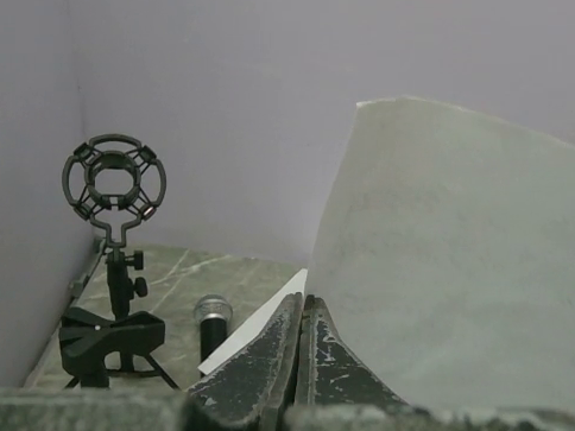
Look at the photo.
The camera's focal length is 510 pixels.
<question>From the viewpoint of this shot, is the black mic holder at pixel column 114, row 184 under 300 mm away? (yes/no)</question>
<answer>no</answer>
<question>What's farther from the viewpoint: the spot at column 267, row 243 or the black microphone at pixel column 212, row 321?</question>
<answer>the spot at column 267, row 243</answer>
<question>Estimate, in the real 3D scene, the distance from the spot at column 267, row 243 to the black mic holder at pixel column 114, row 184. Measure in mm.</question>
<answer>327 mm</answer>
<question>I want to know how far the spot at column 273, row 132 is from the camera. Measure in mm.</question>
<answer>726 mm</answer>
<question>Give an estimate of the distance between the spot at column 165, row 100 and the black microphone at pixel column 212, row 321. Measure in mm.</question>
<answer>302 mm</answer>
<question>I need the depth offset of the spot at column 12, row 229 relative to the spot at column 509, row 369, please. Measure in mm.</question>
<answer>373 mm</answer>
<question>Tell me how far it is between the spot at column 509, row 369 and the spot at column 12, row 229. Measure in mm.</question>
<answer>543 mm</answer>
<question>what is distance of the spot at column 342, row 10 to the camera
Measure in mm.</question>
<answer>627 mm</answer>
